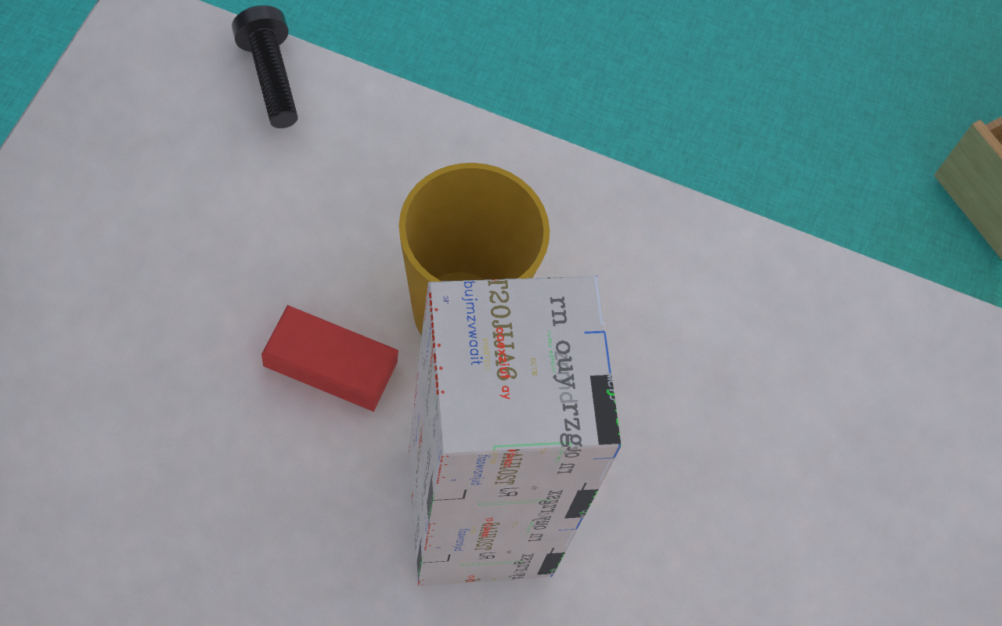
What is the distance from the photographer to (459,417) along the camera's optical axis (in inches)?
19.68

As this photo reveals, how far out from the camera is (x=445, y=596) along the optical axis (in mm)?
664

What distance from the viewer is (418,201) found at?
0.656m

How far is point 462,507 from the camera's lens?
0.553 m

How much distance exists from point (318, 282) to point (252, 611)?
0.176 metres

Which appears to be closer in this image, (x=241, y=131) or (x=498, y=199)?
(x=498, y=199)

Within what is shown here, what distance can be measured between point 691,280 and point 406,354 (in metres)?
0.161

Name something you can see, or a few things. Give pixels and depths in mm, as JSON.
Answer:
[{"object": "block", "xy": [329, 357], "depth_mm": 690}, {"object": "bolt", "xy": [265, 51], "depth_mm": 759}]

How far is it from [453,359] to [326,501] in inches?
7.75

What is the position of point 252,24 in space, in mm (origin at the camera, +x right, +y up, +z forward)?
(-137, 159, 761)

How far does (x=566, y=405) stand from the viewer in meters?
0.506

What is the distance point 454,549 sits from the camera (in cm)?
61.0

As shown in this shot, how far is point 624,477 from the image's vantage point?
0.699 metres

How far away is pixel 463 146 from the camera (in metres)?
0.772

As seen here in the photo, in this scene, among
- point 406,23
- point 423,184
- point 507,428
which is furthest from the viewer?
point 406,23

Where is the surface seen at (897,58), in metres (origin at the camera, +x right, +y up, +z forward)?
(0.467, 0.300, 1.625)

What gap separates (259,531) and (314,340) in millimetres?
98

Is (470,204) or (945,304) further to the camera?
(945,304)
